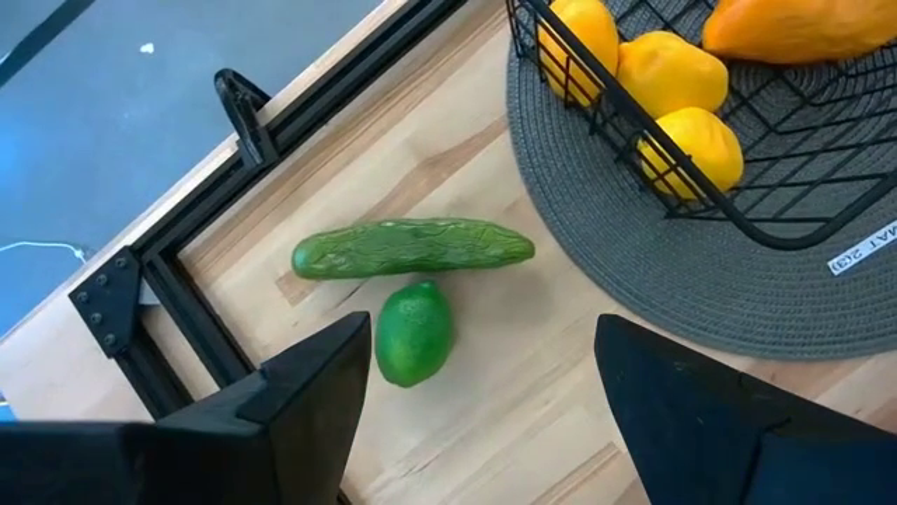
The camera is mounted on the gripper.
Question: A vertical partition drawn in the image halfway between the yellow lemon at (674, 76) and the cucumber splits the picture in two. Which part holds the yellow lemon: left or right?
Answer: right

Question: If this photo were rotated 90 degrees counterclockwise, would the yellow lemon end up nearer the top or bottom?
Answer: top

